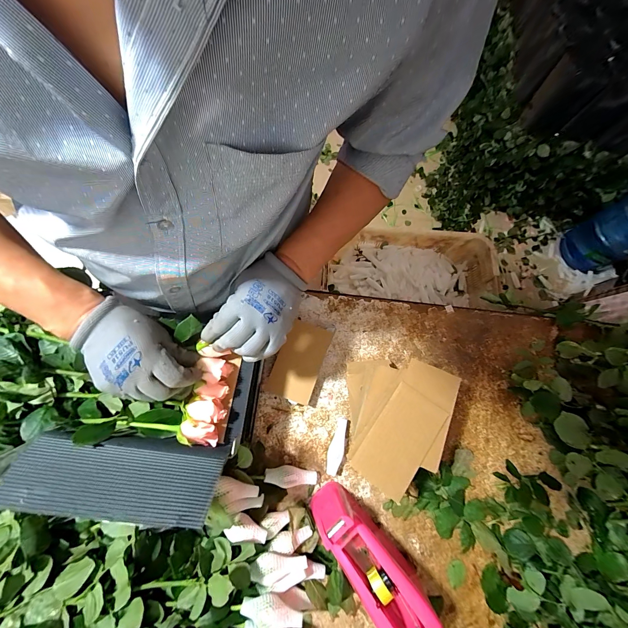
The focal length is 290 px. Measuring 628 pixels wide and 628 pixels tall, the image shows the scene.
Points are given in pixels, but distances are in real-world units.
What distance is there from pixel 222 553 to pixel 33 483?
0.257 metres

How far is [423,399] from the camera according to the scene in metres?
0.413

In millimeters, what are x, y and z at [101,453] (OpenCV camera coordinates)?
(-236, 155, 317)

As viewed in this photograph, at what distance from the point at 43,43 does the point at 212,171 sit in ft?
0.304

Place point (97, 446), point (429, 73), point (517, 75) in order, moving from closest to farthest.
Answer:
1. point (429, 73)
2. point (97, 446)
3. point (517, 75)

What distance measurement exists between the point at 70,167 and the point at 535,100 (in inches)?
60.48

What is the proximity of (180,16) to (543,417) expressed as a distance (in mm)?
670

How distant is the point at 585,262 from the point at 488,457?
132.5 cm

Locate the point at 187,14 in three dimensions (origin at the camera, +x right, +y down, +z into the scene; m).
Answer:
(-0.053, -0.124, 0.119)

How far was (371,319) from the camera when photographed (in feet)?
1.830

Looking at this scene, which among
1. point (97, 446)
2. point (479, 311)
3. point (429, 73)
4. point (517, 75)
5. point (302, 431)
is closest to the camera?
point (429, 73)

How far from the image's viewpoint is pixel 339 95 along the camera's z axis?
0.566ft

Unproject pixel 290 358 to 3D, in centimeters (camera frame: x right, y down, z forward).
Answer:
(-4.1, 7.9, 50.9)

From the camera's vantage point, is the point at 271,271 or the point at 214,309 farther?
the point at 214,309

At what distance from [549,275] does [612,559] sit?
1.263 m

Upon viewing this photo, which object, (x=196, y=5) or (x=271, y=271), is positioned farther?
(x=271, y=271)

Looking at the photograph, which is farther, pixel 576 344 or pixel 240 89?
pixel 576 344

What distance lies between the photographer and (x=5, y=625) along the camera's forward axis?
0.338m

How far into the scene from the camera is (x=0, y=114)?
0.146m

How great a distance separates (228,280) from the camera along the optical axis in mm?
361

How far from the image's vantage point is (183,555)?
15.51 inches

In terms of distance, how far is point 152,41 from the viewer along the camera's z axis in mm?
124

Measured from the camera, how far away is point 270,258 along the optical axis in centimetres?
36.1
